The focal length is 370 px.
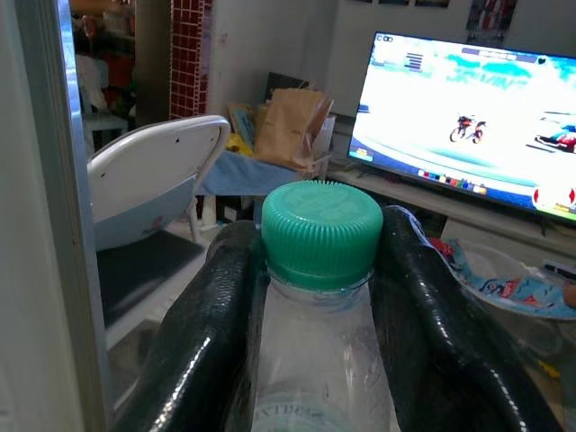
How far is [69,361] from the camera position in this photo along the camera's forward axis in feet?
1.618

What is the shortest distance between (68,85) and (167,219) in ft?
1.846

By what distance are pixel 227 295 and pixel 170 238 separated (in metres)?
0.897

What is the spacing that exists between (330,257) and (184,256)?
82.4 centimetres

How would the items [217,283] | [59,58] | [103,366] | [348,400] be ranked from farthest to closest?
[103,366] → [59,58] → [348,400] → [217,283]

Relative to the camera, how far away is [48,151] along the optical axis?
1.222 ft

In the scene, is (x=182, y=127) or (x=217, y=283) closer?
(x=217, y=283)

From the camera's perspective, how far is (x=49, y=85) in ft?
1.133

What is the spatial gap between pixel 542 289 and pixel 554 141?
0.768 meters

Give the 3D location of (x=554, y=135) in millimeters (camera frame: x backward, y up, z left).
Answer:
(-1563, 344, -1181)

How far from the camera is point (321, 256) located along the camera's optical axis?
0.079 metres

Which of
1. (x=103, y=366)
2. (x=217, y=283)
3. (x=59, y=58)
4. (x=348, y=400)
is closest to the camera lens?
(x=217, y=283)

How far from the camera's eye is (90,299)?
46.4 cm

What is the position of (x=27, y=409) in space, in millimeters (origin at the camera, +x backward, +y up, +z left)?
(-452, -244, 322)

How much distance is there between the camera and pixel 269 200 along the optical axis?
9.1 centimetres

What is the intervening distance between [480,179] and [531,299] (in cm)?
74.8

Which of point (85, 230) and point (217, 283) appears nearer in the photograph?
point (217, 283)

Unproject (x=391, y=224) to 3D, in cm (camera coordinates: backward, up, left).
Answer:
(-8.6, -0.3, -2.5)

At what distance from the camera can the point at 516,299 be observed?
1.212 meters

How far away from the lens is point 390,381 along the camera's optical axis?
0.085 meters

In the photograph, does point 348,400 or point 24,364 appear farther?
point 24,364

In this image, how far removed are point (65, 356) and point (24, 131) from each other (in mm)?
304

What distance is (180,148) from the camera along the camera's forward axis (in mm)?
660
